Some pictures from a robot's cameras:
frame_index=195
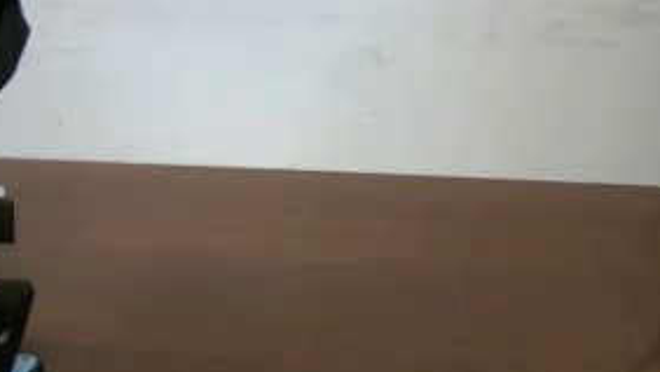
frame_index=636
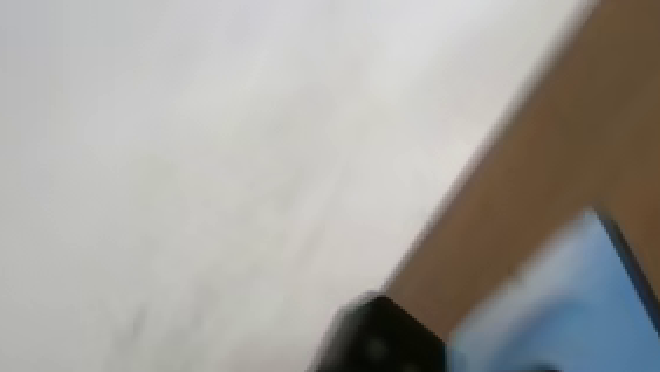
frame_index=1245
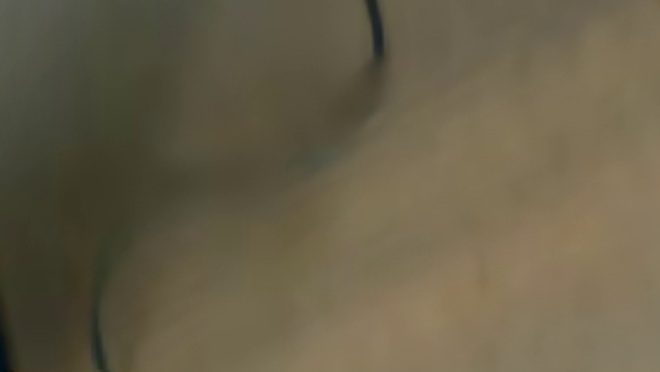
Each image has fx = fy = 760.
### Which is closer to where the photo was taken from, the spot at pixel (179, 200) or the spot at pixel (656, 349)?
The spot at pixel (656, 349)

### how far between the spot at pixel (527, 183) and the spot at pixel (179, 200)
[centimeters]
Approx. 19.1 cm

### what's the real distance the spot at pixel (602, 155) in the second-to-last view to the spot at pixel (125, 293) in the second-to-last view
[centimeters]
Approx. 33.8 cm

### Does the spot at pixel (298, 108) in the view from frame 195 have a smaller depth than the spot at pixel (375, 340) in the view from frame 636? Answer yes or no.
No

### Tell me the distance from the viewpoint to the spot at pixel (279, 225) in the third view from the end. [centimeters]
Approx. 55.7 cm

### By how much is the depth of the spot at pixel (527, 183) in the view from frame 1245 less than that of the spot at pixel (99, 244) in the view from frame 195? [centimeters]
20.0 cm

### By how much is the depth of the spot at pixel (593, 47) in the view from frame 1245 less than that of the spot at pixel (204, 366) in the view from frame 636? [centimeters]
27.6 cm

